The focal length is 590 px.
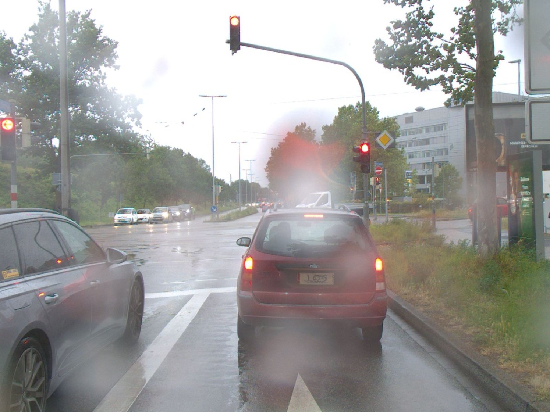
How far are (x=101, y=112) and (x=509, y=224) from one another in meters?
62.3

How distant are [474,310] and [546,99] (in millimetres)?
2536

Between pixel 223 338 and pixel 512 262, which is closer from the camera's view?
pixel 223 338

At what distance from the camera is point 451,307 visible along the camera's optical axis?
26.0 ft

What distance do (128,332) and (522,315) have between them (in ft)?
14.5

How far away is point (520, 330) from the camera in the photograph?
20.6ft

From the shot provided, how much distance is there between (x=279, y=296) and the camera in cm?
608

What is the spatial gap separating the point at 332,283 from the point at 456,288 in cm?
321

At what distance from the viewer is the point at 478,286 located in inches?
346

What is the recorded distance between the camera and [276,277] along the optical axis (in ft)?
19.9

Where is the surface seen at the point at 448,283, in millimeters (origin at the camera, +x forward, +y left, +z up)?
(8908, -2624, -1119)

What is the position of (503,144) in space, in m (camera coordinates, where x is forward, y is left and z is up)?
(6.96, -2.70, 0.69)

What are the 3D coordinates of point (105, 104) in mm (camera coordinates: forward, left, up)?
(68411, 19346, 11003)

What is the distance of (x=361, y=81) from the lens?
1676cm

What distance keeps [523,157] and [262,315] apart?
354cm

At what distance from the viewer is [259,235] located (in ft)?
20.2

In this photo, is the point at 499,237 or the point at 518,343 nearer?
the point at 518,343

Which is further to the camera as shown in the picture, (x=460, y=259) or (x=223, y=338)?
(x=460, y=259)

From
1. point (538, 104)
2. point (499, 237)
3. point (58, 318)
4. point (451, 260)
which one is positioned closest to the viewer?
point (538, 104)

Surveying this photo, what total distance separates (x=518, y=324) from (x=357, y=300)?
222 centimetres

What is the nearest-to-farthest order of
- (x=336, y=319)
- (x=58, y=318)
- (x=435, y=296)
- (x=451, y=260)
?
(x=336, y=319)
(x=58, y=318)
(x=435, y=296)
(x=451, y=260)

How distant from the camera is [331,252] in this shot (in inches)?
240

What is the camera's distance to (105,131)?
67.6m
